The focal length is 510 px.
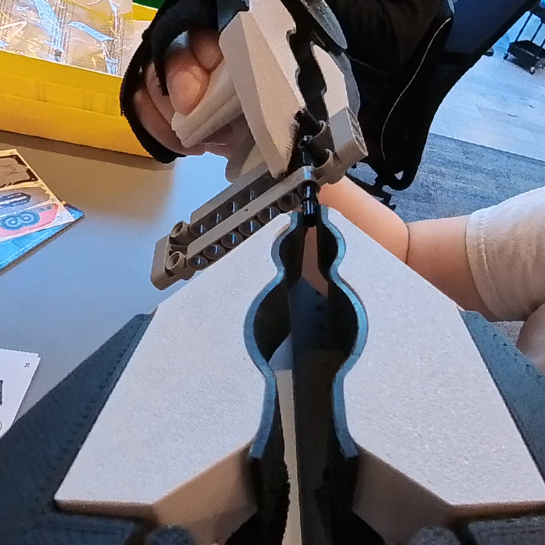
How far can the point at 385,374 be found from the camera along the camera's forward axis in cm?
8.2

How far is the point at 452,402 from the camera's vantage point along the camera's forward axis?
0.248 feet

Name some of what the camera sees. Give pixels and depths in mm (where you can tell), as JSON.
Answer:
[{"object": "beam", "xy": [232, 227], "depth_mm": 169}, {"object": "small black pin", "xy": [308, 208]}, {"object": "grey table", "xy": [73, 286], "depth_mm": 484}, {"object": "yellow tray", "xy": [0, 74], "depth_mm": 553}]

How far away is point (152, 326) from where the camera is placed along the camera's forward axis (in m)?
0.095

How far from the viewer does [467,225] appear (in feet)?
1.475

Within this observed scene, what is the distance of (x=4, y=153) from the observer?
0.579 metres

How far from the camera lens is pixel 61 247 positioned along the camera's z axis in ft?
1.676

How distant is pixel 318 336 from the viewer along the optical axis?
19.22 inches

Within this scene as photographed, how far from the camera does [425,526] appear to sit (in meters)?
0.064
